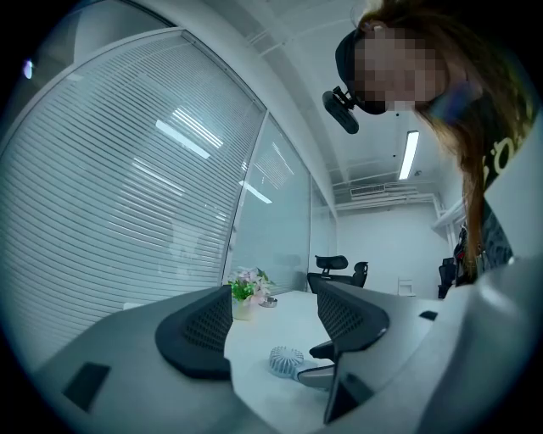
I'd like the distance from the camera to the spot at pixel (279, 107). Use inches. About 49.2 inches.
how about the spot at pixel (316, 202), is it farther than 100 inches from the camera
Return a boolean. False
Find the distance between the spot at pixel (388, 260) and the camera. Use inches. About 97.3 inches.
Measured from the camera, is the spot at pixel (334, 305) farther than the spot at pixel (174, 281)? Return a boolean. False
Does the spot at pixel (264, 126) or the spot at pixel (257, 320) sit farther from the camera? The spot at pixel (264, 126).
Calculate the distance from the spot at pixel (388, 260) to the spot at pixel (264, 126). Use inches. About 151.0 inches.
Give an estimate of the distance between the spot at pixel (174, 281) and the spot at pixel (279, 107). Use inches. About 72.7 inches.
